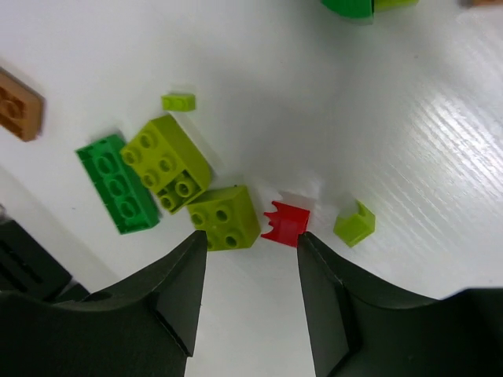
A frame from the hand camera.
Question: Would a rightward swipe starting at the green brick at (130, 204), as seen by the camera, head toward the small red lego at (288, 221)? Answer in JSON.
Answer: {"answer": "yes"}

Question: If the robot pushed the small red lego at (288, 221) sideways toward the yellow-green brick at (171, 168), would it push to the right or left, as seen by the camera? Answer in JSON.
Answer: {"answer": "left"}

